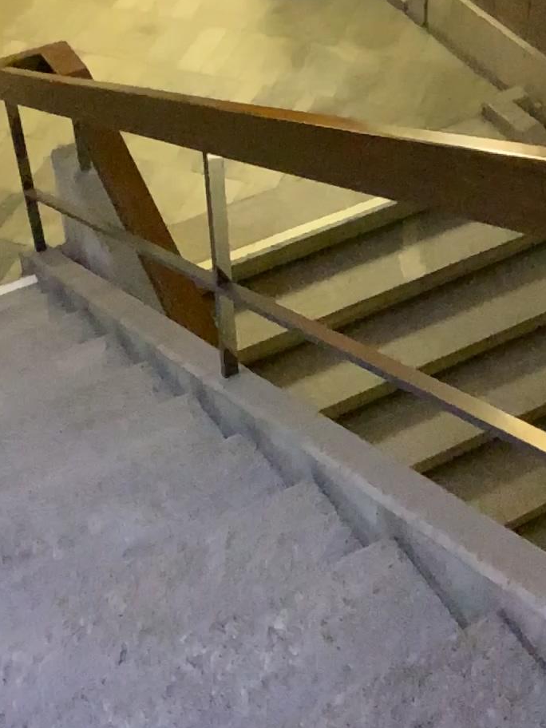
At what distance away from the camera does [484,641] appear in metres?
2.15

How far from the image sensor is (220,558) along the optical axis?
2656 mm

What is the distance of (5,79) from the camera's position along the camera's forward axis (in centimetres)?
374

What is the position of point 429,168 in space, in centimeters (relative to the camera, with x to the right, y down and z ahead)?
(23, -29, 187)

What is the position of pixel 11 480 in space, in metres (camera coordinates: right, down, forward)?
(-0.66, 0.29, 3.26)

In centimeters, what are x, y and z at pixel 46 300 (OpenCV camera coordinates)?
(-82, -23, 465)

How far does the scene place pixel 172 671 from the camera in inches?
91.8

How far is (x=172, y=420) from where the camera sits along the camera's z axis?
3.34 meters

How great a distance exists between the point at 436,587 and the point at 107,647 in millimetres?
640

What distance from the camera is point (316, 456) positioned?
2739 mm

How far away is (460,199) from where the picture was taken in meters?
1.80

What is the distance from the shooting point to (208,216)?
2.87 metres

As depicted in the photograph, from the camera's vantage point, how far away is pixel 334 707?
2.14m
